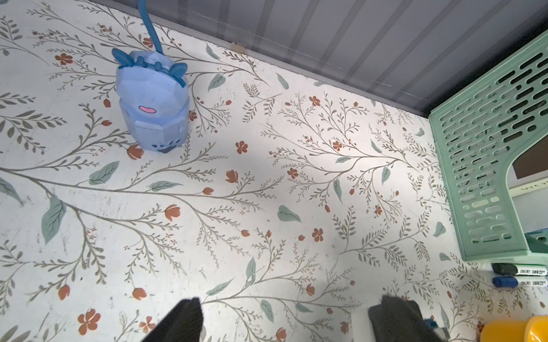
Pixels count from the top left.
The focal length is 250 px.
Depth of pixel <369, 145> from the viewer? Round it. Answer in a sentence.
The depth is 15 inches.
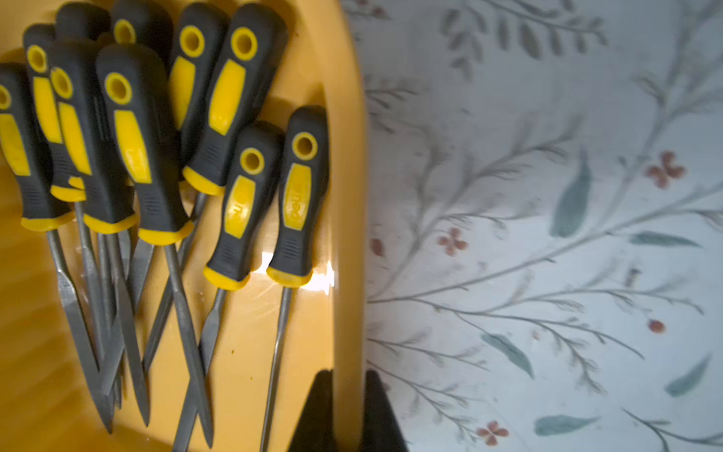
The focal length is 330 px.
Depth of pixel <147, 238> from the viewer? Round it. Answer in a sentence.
The depth is 5 inches.
